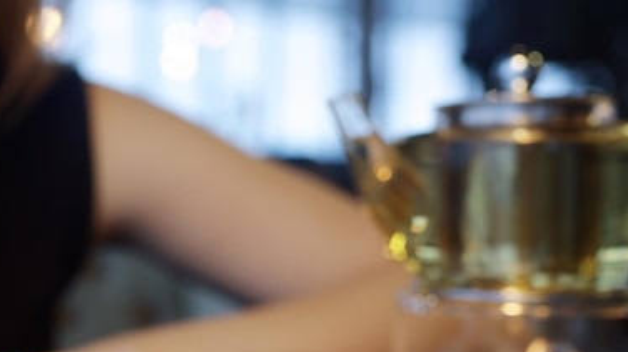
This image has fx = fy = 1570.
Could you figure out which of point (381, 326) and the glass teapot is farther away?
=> point (381, 326)
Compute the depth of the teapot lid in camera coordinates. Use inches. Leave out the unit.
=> 29.7
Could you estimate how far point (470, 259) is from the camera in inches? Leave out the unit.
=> 30.9
